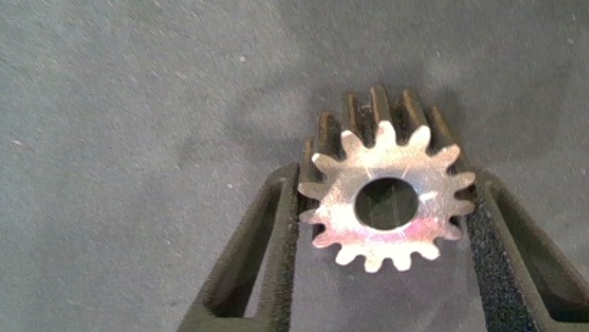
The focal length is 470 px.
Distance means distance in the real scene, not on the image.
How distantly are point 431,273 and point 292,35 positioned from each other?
8.7 cm

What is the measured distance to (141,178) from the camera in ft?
0.45

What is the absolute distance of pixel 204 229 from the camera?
0.14 metres

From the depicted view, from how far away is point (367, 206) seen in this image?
0.12 m

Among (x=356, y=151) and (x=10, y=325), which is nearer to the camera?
(x=356, y=151)

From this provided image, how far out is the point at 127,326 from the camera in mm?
167

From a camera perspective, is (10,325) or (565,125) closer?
(565,125)

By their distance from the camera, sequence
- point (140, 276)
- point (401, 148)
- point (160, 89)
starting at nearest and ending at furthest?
1. point (401, 148)
2. point (160, 89)
3. point (140, 276)

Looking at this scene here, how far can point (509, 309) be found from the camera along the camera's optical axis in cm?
8.3

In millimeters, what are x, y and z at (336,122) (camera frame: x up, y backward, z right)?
(11, -122, 11)

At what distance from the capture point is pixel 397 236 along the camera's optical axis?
0.12 m

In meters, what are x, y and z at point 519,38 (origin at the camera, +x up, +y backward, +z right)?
(0.031, -0.110, 0.055)

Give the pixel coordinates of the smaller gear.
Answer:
(362,240)

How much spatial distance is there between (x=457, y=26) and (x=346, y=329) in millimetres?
108

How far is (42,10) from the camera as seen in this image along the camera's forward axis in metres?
0.12

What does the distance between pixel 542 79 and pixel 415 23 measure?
1.44 inches

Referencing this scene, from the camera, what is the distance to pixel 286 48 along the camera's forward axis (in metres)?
0.12

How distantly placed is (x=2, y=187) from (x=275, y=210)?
84 mm
